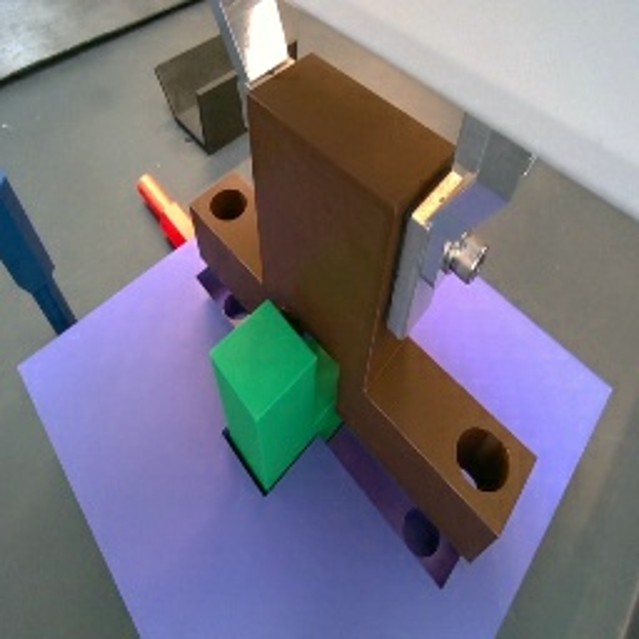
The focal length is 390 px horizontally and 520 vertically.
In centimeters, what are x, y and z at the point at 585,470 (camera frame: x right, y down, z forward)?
(17.3, 7.1, 24.6)

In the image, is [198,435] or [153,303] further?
[153,303]

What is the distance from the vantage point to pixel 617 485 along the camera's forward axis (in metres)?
0.241

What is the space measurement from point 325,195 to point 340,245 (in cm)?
1.3

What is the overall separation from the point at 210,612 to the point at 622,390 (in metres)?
0.289

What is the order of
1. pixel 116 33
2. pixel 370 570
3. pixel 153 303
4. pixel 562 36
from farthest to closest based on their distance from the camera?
pixel 116 33 → pixel 153 303 → pixel 370 570 → pixel 562 36

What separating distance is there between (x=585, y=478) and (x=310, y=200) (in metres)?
0.231

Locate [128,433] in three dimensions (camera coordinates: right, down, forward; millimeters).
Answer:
(-91, 41, 192)

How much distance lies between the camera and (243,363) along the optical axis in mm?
150

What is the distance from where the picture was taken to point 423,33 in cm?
6.9

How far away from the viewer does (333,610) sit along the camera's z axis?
0.160 meters

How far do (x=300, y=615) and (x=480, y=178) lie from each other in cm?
14.0

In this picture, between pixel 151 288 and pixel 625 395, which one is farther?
pixel 625 395

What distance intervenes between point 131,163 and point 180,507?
29.3 centimetres

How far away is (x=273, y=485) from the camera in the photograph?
0.184 metres

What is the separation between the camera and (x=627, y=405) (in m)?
0.268

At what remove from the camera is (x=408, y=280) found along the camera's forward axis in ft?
0.396

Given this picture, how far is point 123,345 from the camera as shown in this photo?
0.709 feet

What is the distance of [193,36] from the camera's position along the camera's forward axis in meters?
0.499

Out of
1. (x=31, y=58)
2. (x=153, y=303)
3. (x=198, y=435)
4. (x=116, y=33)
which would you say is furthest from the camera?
(x=116, y=33)

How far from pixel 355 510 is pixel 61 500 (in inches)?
6.96

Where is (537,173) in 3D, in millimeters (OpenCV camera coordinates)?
(223, -111, 383)
